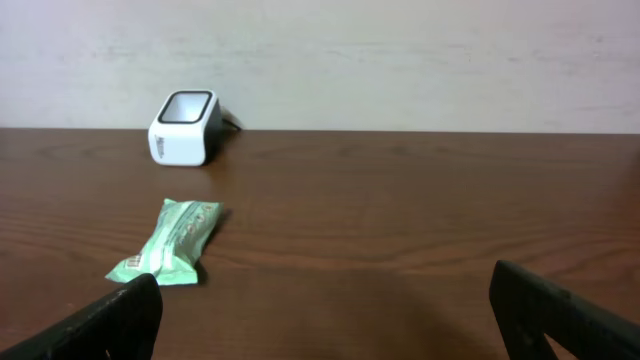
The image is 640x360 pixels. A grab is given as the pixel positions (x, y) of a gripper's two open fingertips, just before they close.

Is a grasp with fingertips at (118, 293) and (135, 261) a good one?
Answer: Yes

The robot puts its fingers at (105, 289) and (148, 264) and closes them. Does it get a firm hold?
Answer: No

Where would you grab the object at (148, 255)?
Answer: [[141, 244], [223, 243]]

